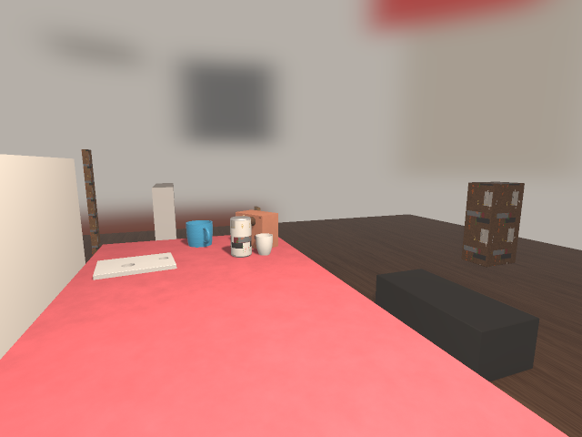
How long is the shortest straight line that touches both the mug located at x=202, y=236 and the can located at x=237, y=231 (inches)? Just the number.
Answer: 4.0
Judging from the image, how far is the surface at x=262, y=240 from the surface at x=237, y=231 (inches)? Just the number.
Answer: 3.2
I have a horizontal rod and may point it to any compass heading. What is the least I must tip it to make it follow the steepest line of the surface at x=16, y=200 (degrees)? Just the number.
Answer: 90
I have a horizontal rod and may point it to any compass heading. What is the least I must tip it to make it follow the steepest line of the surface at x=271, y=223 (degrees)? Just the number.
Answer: 90
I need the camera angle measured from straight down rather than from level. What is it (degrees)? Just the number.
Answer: 80
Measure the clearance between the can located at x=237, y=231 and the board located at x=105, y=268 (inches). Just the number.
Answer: 6.7
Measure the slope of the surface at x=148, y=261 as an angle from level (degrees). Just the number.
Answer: 0
